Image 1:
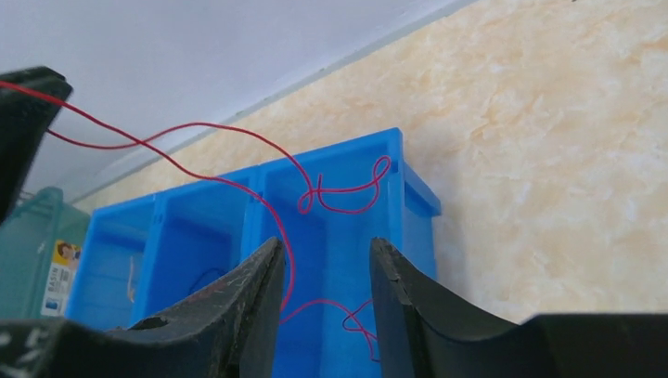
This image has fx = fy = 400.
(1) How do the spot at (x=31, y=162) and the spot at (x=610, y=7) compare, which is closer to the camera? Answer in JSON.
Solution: {"answer": "spot at (x=31, y=162)"}
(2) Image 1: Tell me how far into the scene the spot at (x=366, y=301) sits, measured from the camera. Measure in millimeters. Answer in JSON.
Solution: {"answer_mm": 415}
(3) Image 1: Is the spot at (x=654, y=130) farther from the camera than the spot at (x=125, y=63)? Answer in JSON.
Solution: {"answer": false}
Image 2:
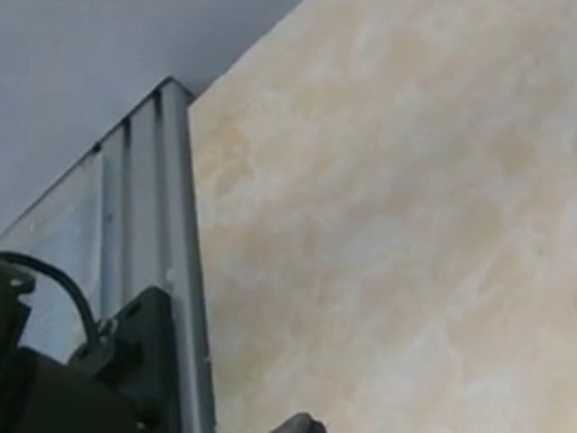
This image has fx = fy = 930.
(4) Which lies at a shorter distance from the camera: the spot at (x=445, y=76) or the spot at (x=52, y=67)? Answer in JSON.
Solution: {"answer": "spot at (x=445, y=76)"}
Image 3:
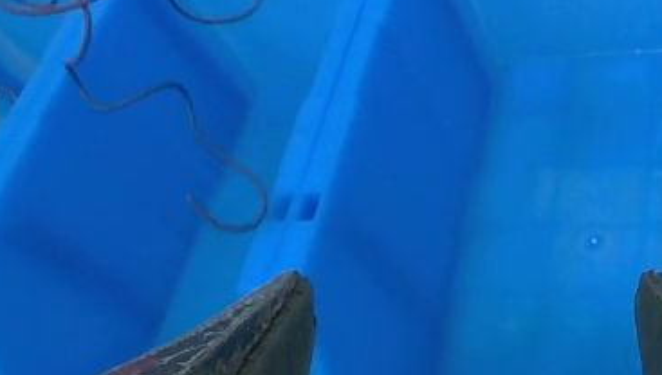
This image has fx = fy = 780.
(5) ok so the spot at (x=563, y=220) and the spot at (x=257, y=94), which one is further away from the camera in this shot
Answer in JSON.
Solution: {"answer": "spot at (x=257, y=94)"}
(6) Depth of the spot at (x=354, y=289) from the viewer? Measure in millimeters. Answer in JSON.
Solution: {"answer_mm": 276}
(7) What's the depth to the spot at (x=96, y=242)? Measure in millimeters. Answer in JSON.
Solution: {"answer_mm": 386}
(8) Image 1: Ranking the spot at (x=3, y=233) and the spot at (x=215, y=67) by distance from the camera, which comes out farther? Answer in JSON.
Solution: {"answer": "spot at (x=3, y=233)"}
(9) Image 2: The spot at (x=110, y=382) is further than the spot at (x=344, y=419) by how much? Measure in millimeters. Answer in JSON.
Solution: {"answer_mm": 122}
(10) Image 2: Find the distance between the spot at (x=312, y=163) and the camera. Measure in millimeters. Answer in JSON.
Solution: {"answer_mm": 474}
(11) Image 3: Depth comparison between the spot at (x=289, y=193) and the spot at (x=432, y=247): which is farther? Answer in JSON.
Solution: {"answer": "spot at (x=432, y=247)"}
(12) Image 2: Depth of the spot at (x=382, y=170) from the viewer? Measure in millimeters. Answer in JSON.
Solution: {"answer_mm": 423}
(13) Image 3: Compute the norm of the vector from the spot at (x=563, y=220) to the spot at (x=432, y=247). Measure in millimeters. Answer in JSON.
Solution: {"answer_mm": 63}
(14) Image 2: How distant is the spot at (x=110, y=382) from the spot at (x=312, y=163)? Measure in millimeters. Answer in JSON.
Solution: {"answer_mm": 142}
